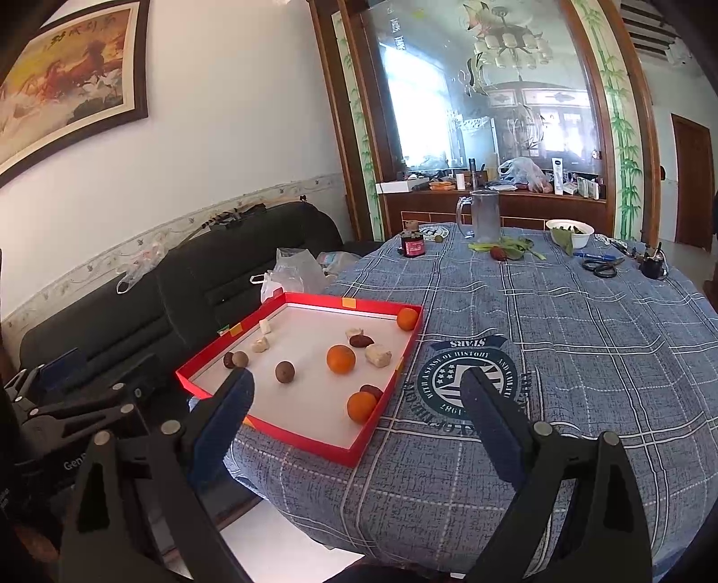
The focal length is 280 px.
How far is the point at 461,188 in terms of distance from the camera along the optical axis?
1.180 m

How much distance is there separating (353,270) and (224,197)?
3.486ft

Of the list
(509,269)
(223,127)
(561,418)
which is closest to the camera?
(561,418)

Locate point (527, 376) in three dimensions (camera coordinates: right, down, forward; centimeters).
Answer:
(18.6, 8.7, 24.8)

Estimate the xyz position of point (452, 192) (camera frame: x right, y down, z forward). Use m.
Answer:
(0.451, -0.487, 1.180)

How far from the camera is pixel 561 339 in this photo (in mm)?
301

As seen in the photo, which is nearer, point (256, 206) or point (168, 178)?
point (168, 178)

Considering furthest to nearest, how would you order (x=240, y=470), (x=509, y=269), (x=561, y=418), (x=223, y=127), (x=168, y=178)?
(x=223, y=127) → (x=168, y=178) → (x=509, y=269) → (x=240, y=470) → (x=561, y=418)

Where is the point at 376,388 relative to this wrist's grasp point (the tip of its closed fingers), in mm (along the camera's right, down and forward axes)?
(20, 58, 144)

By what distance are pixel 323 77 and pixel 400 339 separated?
2.077 m

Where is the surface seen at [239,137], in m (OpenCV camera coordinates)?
(-0.654, -0.893, 1.267)

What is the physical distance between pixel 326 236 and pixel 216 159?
0.768 metres

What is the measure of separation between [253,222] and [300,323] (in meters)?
1.021

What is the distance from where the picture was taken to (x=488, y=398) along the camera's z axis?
0.277ft

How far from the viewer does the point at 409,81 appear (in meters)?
1.228

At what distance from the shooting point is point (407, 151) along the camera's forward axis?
59.07 inches

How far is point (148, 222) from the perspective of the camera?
100.9cm

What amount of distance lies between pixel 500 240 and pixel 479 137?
87.0 cm

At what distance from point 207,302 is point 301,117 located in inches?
52.61

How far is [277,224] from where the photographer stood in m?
1.334

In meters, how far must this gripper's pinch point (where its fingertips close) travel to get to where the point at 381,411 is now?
0.144

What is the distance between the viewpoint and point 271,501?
0.219 metres

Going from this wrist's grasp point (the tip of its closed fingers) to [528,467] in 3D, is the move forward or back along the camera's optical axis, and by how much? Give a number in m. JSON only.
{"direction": "back", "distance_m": 0.074}

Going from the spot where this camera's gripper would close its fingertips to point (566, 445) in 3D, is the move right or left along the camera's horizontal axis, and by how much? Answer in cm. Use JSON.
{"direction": "right", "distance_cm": 6.2}

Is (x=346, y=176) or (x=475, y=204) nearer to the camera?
(x=475, y=204)

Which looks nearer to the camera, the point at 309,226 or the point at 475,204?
the point at 475,204

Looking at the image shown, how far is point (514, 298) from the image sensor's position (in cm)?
42.0
